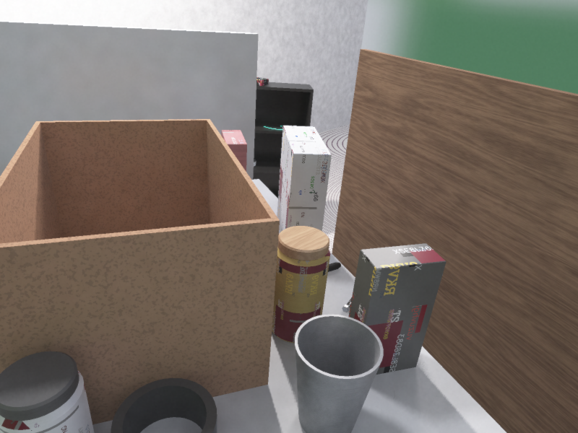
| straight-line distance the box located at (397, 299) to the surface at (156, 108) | 736 mm |
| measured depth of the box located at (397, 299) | 473 mm |
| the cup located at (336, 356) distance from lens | 470 mm |
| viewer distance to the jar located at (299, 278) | 509 mm |
